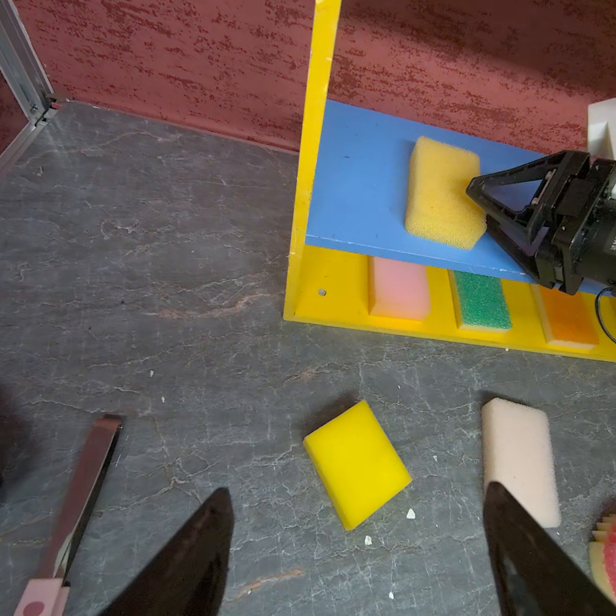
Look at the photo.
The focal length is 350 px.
Question: From the camera's spot, on which side of the green sponge @ 476,291 should I tell someone to look for the yellow base tier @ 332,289, right or left? Answer in JSON.
Answer: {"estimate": "left"}

Question: Suppose someone at the camera is told the yellow base tier is leftward of the white sponge @ 517,447. Were they told the truth? Answer in JSON.
Answer: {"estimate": "yes"}

Question: If the items were listed from top to bottom as they appear in the image, would the small yellow sponge @ 445,219 come before the white sponge @ 517,447? Answer in JSON.
Answer: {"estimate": "yes"}

